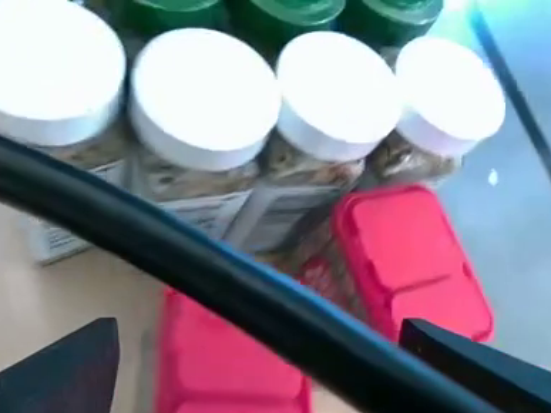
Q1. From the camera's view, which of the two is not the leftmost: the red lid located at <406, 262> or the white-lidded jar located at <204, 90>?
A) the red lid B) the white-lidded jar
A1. A)

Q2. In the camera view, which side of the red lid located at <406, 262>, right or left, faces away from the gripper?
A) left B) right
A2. B)

